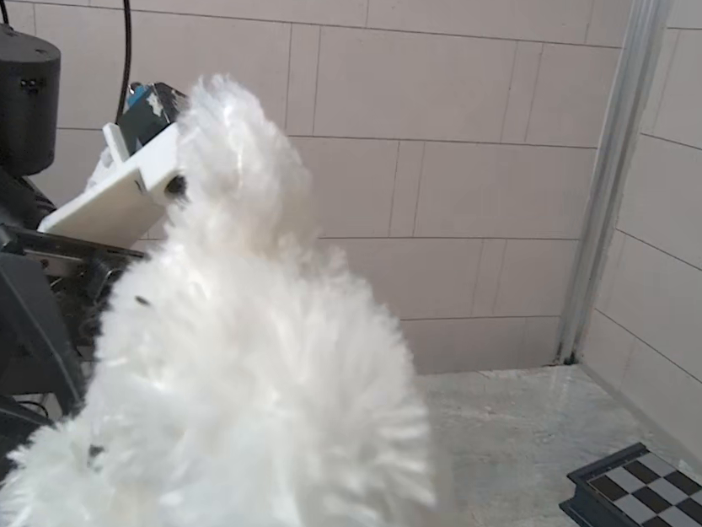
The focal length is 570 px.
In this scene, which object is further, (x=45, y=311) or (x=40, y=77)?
(x=40, y=77)

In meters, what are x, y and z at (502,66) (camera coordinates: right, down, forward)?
(0.201, -0.251, 0.784)

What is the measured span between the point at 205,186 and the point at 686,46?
82.7 cm

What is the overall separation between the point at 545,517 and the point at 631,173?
47.0cm

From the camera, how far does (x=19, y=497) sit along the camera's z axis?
3.88 inches

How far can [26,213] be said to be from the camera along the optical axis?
0.29m

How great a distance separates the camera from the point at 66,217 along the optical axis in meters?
0.26

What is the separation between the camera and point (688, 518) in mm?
599

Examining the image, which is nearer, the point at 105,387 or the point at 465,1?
the point at 105,387

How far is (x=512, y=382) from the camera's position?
84.2 centimetres

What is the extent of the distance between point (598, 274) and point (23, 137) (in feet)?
2.74

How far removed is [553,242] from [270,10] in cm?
53.1

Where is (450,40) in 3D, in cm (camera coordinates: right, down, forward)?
(12.6, -27.6, 75.1)

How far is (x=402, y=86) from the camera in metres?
0.75

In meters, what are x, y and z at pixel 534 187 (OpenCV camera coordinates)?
(0.262, -0.104, 0.860)

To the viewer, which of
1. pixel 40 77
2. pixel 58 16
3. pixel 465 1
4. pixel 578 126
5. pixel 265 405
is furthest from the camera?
pixel 578 126

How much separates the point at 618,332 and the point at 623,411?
0.375ft

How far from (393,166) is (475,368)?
1.141 ft

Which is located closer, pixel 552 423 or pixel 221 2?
pixel 221 2

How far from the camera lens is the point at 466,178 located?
82.5 centimetres

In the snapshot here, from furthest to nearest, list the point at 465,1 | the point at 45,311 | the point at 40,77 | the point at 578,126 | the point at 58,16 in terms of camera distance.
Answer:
the point at 578,126 > the point at 465,1 > the point at 58,16 > the point at 40,77 > the point at 45,311

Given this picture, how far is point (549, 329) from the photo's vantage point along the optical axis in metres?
0.95

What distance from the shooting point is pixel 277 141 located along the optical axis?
120 mm
